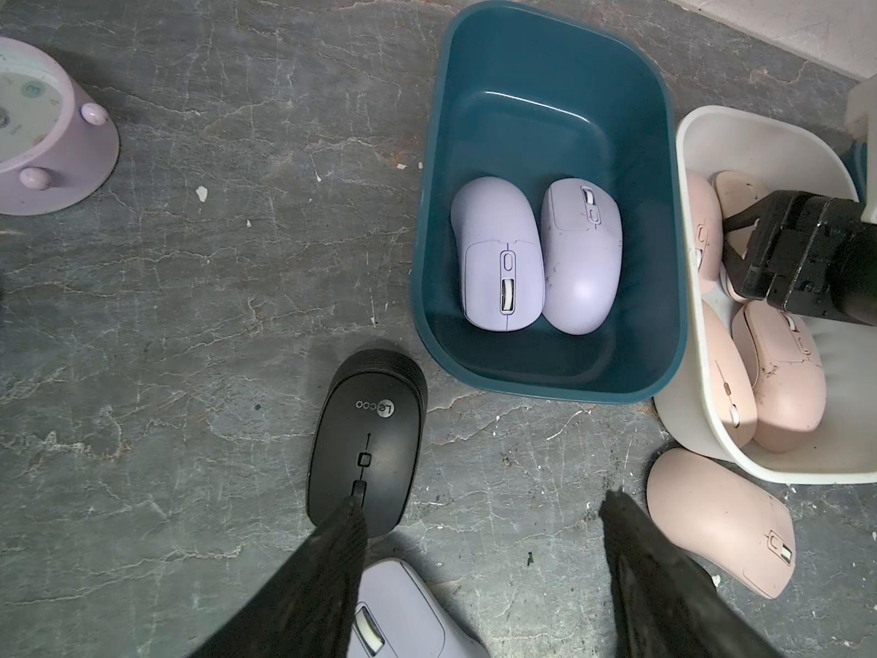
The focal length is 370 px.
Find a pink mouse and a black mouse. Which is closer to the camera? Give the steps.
Pink mouse: at (724, 524), depth ~ 23.3 cm
Black mouse: at (368, 439), depth ~ 20.3 cm
Compare the depths: 20.3 < 23.3
Closer to the camera: black mouse
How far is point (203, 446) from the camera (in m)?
0.210
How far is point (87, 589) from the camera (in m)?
0.185
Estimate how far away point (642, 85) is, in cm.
27.7
